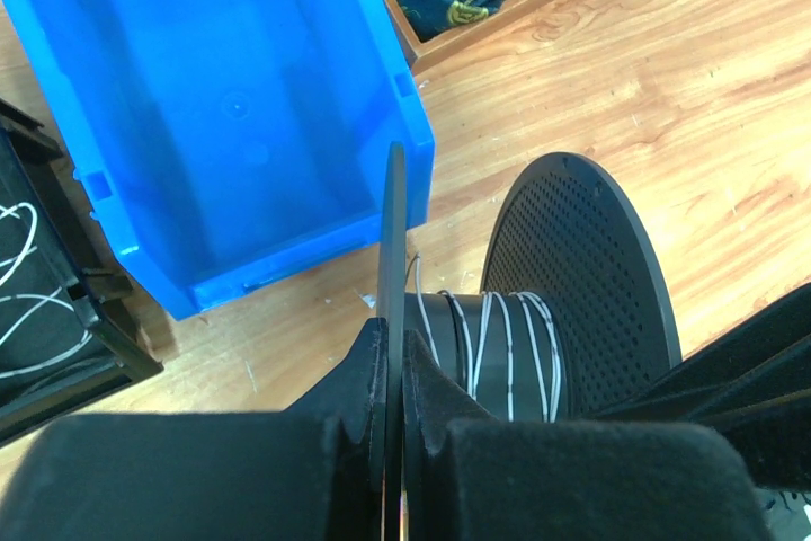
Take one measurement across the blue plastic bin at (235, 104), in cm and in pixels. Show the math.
Real size: about 14.9 cm
Edges: (75, 167), (395, 38)
Size in the image = sqrt((395 - 75)^2 + (167 - 38)^2) = 345 px
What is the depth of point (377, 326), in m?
0.139
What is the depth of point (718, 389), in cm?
10.0
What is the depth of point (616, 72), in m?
0.393
